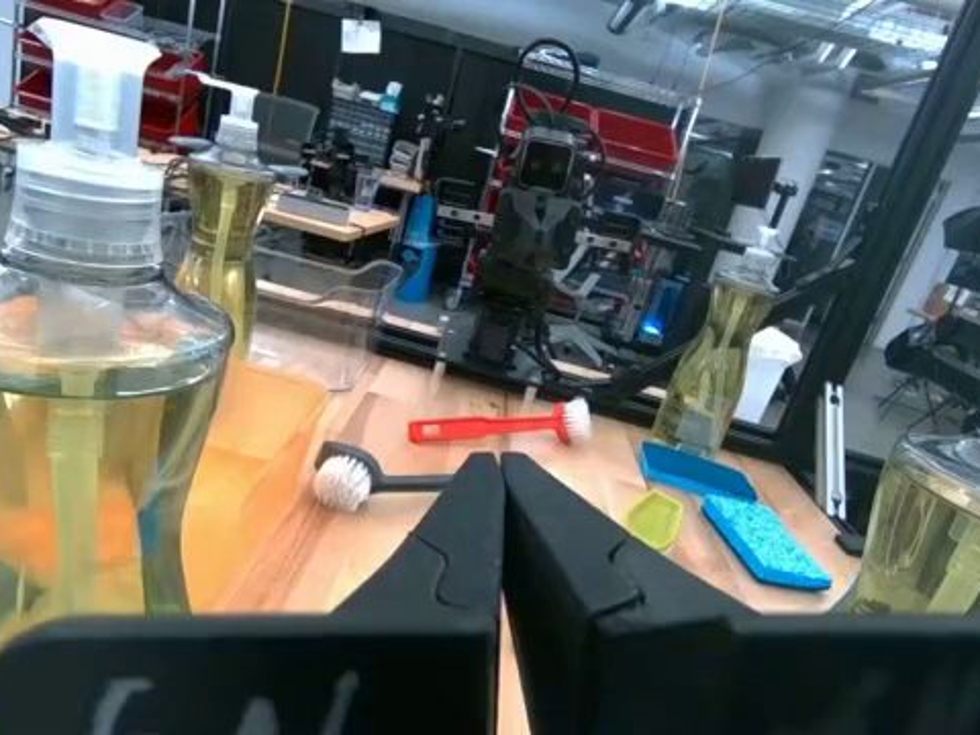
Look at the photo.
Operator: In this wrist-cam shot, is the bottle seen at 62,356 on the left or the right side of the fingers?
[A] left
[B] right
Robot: A
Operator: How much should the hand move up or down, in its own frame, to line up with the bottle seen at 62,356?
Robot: up by 0.6 inches
